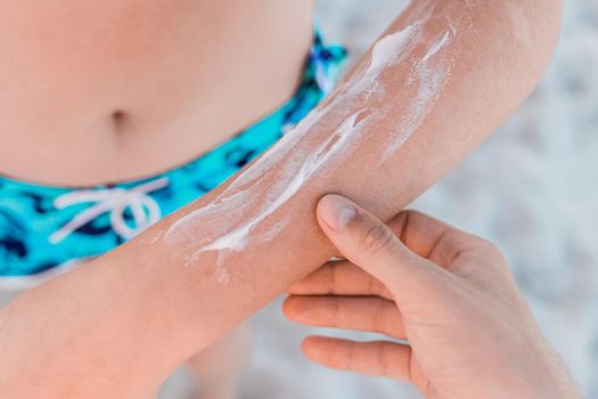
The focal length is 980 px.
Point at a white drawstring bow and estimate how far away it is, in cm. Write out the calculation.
Position in the image: (113, 206)
Opposite edges: (50, 236), (155, 202)
Size in pixels = √((155 − 50)² + (236 − 202)²) = 110 px
Physical size ≈ 8.5 cm
Depth = focal length × physical size / size in pixels = 980 × 8.5 / 110 = 75.7 cm
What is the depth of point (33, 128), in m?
0.698
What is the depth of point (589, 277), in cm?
100.0
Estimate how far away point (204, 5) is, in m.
0.672
